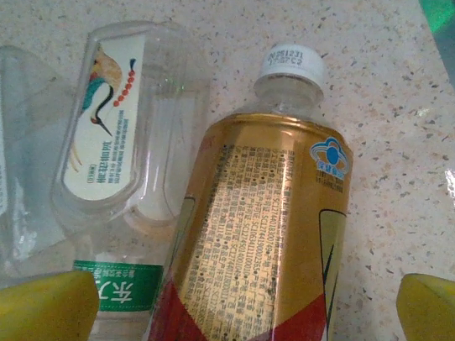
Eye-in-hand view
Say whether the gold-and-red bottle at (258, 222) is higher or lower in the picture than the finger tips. Higher
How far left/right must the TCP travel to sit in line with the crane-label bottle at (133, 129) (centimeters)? 4.7 cm left
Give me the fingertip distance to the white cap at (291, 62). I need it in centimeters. 9.5 cm
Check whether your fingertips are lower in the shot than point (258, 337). No
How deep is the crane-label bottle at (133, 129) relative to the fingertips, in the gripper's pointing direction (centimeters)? 6.1 cm
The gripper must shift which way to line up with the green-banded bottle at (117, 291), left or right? Left
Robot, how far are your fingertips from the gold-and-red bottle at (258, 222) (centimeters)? 2.1 cm
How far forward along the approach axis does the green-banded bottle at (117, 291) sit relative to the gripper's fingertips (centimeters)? 2.5 cm
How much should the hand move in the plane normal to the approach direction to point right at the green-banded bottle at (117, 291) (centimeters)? 5.2 cm left; 3.0 cm down
